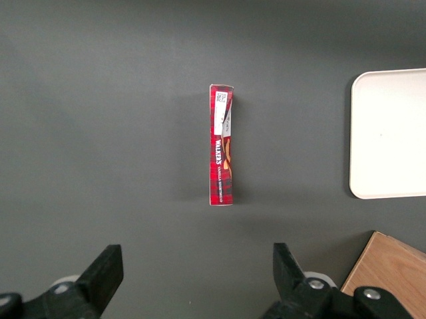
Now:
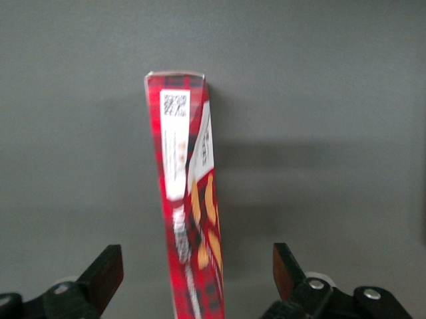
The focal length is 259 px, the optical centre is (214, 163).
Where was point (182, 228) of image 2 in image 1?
[219, 147]
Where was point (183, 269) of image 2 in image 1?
[217, 167]
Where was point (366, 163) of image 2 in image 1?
[311, 140]
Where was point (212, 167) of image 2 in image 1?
[230, 135]
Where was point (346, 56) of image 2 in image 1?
[301, 84]
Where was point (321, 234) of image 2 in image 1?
[286, 178]
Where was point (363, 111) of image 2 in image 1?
[310, 112]
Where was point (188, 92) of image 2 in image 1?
[227, 93]
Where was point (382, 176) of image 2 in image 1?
[320, 148]
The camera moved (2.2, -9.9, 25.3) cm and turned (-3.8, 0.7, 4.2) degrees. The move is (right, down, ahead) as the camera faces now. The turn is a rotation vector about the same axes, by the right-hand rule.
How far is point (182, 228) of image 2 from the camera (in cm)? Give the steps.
Match in image 1: (219, 147)
Lens distortion: small
Without the rotation = (219, 147) rotated by (3.8, -0.7, -4.2) degrees = (214, 129)
Parallax in y = 129 − 228 = -99 px
Pixels from centre = 129 − 163 = -34 px
Depth = (focal length × move down − pixels from centre × move ahead) ÷ parallax = (259 × (-9.9) − (-34) × 25.3) ÷ (-99) = (-2564.1 − (-860.2)) ÷ (-99) = -1703.9 ÷ (-99) = 17.2 cm
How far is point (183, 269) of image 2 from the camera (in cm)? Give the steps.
Match in image 1: (217, 167)
Lens distortion: small
Without the rotation = (217, 167) rotated by (3.8, -0.7, -4.2) degrees = (213, 150)
Parallax in y = 150 − 269 = -119 px
Pixels from centre = 150 − 163 = -13 px
Depth = (focal length × move down − pixels from centre × move ahead) ÷ parallax = (259 × (-9.9) − (-13) × 25.3) ÷ (-119) = (-2564.1 − (-328.9)) ÷ (-119) = -2235.2 ÷ (-119) = 18.8 cm
